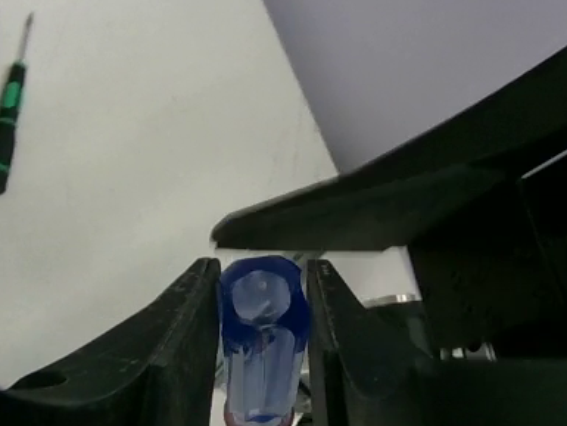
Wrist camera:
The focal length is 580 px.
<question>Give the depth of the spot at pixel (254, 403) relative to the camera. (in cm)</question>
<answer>Approximately 16.4 cm</answer>
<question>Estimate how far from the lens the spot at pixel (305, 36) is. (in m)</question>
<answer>Approximately 0.727 m</answer>
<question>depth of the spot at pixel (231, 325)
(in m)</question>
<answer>Approximately 0.146 m</answer>
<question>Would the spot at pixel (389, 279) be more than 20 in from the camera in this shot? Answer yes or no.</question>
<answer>Yes</answer>
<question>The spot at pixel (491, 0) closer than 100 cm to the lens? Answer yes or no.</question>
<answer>Yes</answer>
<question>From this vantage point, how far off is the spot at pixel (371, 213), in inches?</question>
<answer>Approximately 6.5 in</answer>
